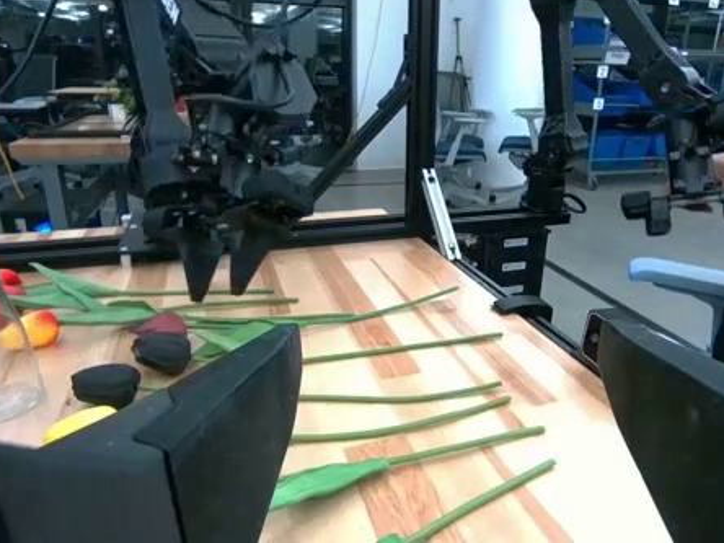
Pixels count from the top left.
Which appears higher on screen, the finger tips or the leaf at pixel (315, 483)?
The finger tips are higher in the shot.
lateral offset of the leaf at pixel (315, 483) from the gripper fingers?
The lateral move that lines the hand up with the leaf at pixel (315, 483) is 72 millimetres left.
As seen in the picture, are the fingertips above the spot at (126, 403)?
Yes.
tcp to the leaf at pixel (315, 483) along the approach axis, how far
The axial distance from the jaws to the leaf at pixel (315, 483) is 175 millimetres.
